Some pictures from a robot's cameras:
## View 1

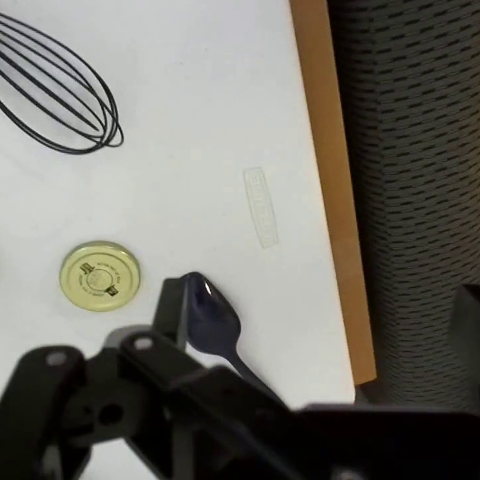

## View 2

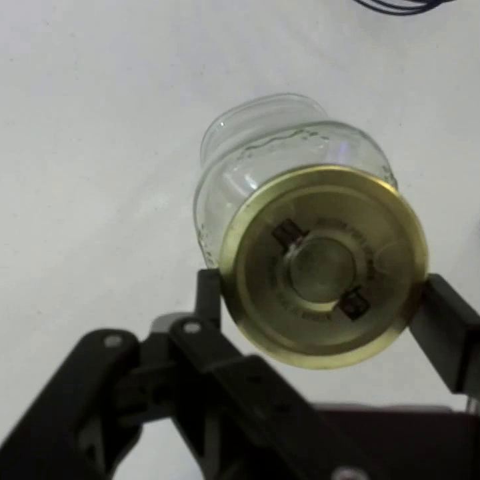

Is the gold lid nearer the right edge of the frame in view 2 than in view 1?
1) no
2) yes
2

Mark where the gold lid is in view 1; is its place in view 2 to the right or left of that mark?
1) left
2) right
2

